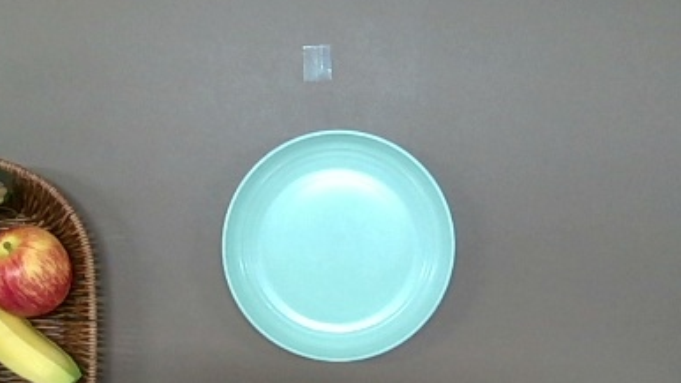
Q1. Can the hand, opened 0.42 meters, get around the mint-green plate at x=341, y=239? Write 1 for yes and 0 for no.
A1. 1

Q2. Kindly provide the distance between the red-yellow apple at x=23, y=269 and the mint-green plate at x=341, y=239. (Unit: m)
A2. ~0.267 meters

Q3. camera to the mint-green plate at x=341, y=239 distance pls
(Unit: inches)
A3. ~23.7 inches

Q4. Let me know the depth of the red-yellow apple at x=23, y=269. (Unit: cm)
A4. ~55.4 centimeters

